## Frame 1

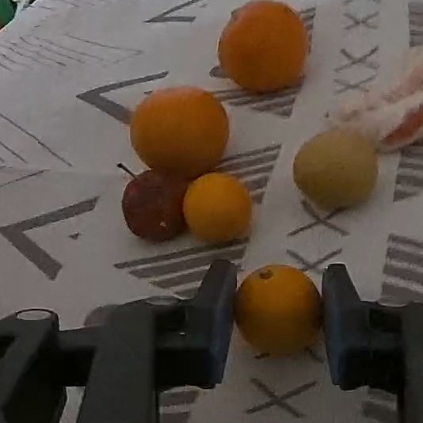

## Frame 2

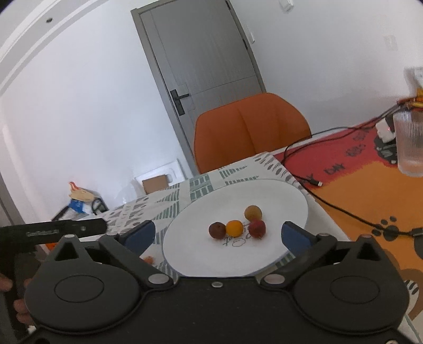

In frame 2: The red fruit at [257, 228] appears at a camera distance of 250 millimeters.
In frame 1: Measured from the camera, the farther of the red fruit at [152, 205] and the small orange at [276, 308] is the red fruit.
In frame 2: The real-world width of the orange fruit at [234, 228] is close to 25 millimeters.
